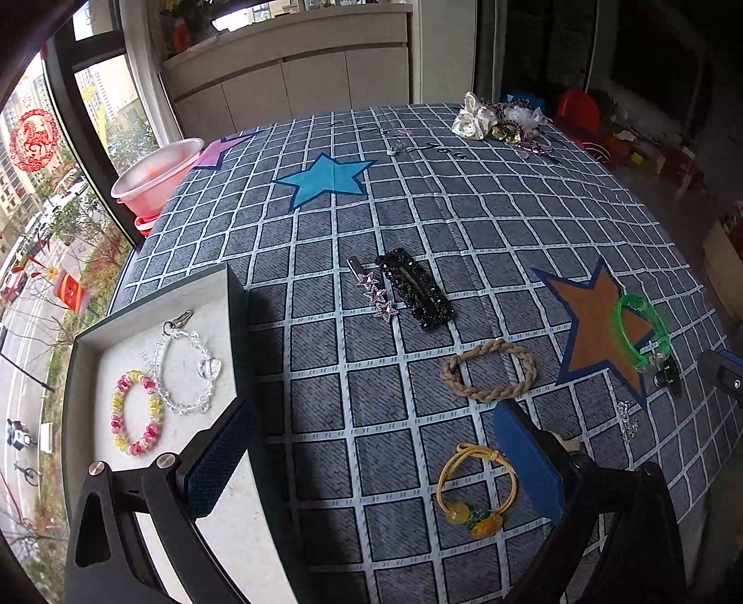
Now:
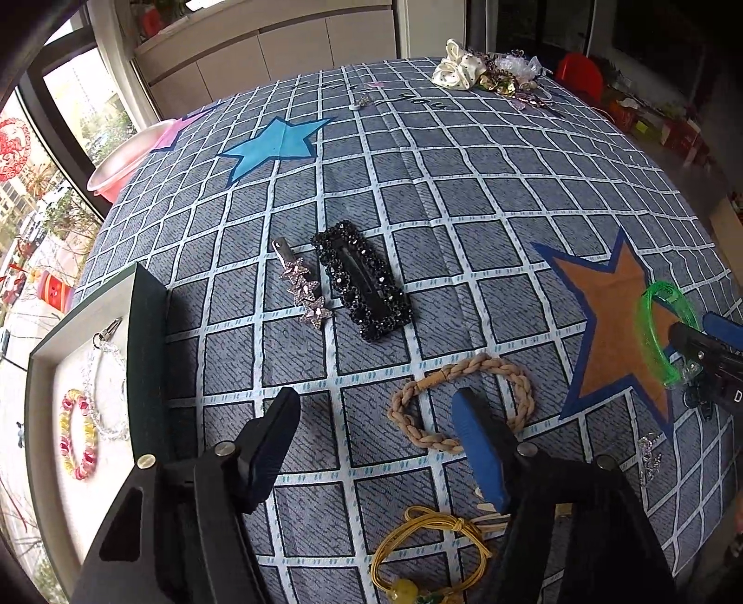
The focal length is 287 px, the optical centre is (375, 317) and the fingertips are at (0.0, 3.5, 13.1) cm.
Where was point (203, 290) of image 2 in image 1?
[283, 291]
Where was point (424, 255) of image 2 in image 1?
[458, 275]
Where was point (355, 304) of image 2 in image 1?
[416, 305]
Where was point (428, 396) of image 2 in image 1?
[466, 366]
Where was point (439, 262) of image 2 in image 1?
[468, 280]
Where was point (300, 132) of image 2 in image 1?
[348, 170]
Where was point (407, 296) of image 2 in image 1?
[449, 302]
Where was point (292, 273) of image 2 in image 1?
[366, 283]
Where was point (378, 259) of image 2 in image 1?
[428, 276]
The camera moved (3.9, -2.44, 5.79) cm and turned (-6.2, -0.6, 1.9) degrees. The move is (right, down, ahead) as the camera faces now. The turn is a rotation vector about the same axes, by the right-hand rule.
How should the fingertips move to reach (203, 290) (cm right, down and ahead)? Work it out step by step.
Same point in image 1: (283, 291)
Lens distortion: too large to triangulate
Depth by eye: about 16.2 cm
Right of the camera: about -11.1 cm
Down from the camera: about -1.8 cm
Offset = (right, down, depth) - fingertips = (-11.1, -1.8, 16.2) - (0.0, 3.5, 13.1) = (-11.1, -5.3, 3.1) cm
Between the fingers? no
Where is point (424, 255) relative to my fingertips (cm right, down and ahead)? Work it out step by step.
Same point in image 1: (458, 275)
Lens distortion: too large to triangulate
Depth by eye: about 15.5 cm
Right of the camera: about 2.7 cm
Down from the camera: about -3.5 cm
Offset = (right, down, depth) - fingertips = (2.7, -3.5, 15.5) - (0.0, 3.5, 13.1) = (2.7, -7.0, 2.4) cm
Between the fingers? no
